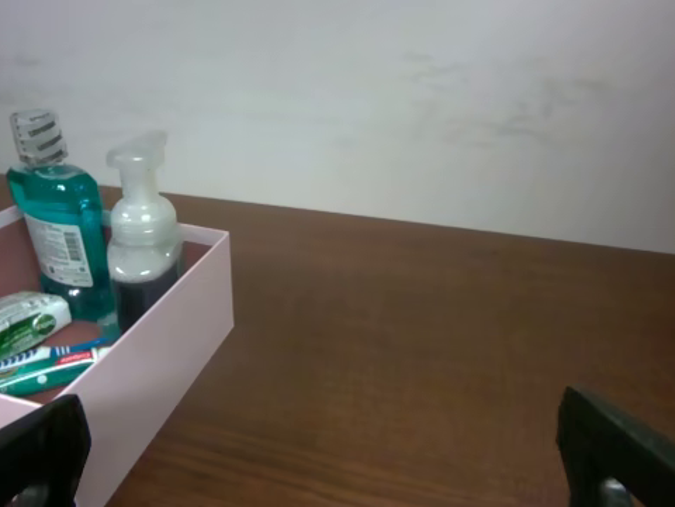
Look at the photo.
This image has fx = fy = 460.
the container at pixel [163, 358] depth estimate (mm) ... 278
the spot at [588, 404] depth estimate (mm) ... 87
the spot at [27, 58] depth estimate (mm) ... 597
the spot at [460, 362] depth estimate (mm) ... 379
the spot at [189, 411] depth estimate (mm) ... 310
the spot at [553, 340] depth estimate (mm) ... 414
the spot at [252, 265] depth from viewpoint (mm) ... 490
